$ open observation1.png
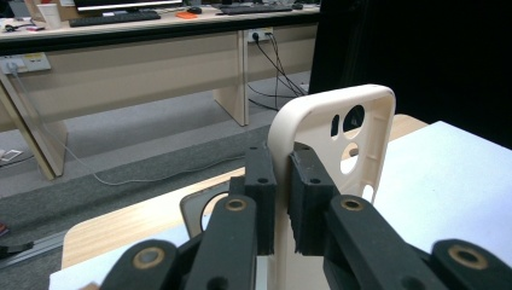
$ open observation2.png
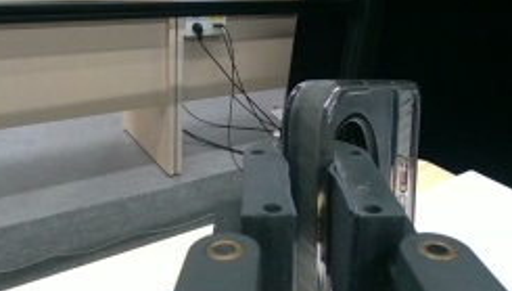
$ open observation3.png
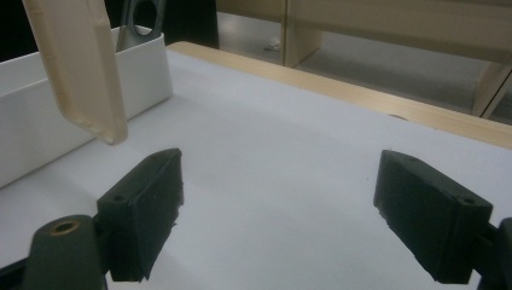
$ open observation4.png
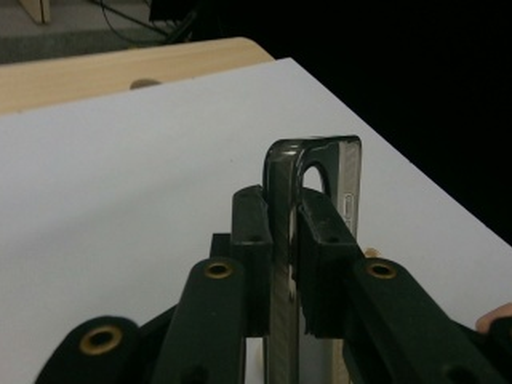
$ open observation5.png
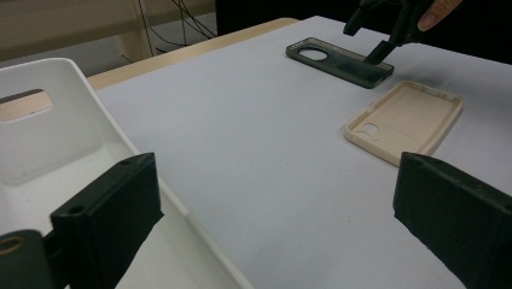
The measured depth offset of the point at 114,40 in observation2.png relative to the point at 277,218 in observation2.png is 1.49m.
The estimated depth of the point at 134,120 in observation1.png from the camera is 2.04m.
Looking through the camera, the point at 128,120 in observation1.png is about 2.04m away.
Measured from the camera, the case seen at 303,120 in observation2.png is 0.11m away.
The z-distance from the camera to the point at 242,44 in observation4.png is 0.58m.
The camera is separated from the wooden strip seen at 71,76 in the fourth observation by 0.40m.
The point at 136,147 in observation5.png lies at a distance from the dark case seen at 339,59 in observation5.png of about 0.34m.
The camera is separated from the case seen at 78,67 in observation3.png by 0.20m.
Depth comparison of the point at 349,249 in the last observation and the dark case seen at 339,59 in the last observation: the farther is the dark case seen at 339,59 in the last observation.
